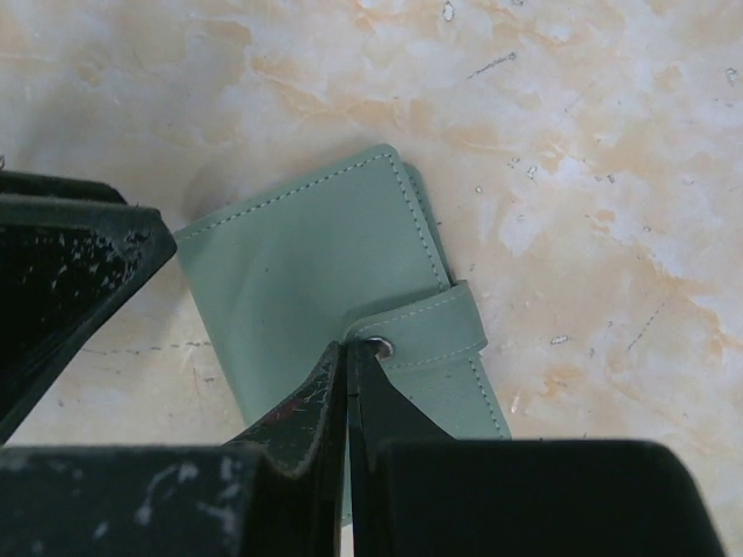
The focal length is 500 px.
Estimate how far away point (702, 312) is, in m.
0.179
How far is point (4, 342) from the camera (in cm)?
8.8
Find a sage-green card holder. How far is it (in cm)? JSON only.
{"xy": [314, 263], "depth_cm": 15.8}
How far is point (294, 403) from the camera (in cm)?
9.6
